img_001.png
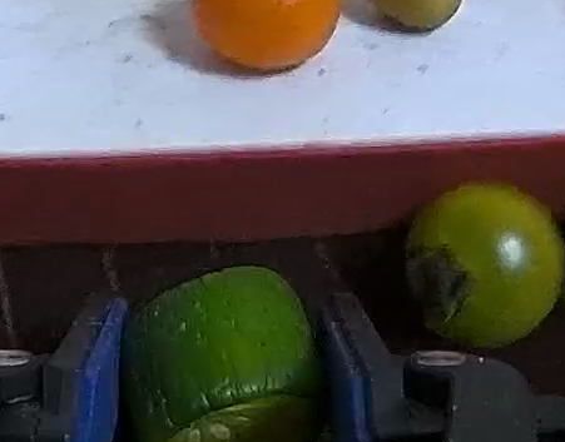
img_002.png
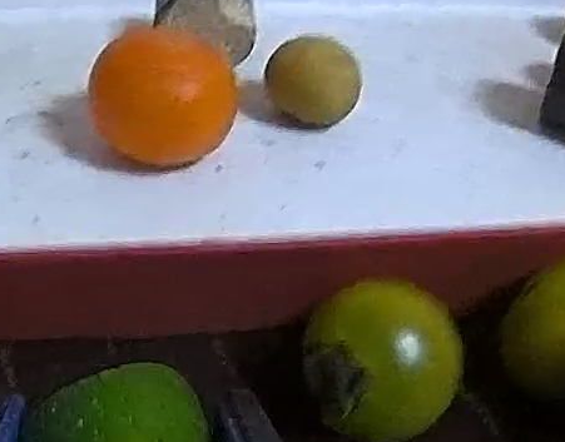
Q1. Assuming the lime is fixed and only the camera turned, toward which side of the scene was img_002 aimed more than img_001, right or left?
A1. right

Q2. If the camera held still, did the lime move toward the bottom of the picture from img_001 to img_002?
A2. yes

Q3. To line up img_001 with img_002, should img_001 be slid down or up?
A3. down

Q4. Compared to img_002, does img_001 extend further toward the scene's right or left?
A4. left

